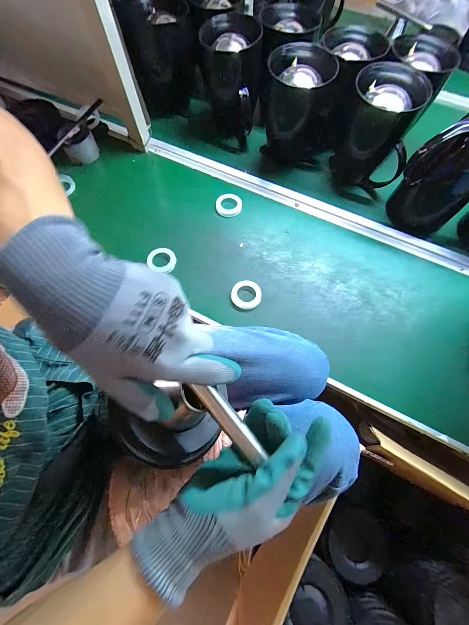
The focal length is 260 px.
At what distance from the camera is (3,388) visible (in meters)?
0.23

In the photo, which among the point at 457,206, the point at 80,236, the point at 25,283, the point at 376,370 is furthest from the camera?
the point at 457,206

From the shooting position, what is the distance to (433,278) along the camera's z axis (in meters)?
0.54

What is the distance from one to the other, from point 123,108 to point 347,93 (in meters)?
0.51

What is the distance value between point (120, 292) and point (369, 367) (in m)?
0.46

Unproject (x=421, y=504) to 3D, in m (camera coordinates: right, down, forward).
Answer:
(0.320, 0.328, 0.448)

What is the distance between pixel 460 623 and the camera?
0.38m

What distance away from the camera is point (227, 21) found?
1.833 feet

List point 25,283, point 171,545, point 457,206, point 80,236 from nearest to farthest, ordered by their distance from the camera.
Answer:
point 25,283
point 80,236
point 171,545
point 457,206

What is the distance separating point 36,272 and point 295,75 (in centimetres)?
61.6

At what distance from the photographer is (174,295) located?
0.18 metres

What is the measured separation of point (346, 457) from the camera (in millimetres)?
296

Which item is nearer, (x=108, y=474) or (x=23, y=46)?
(x=108, y=474)

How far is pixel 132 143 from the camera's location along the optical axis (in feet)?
2.14

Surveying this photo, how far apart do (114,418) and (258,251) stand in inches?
15.72

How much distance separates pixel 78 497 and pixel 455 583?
0.56 metres

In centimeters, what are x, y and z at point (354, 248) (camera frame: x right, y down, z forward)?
(25.7, -13.6, 56.0)

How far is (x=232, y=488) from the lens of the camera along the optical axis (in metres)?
0.21

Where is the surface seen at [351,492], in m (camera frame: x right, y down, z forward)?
(0.222, 0.344, 0.499)

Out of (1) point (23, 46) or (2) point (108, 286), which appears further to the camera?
(1) point (23, 46)

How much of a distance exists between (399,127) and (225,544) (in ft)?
2.25

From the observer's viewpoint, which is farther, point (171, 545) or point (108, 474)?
point (108, 474)

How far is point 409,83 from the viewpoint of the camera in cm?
50.0
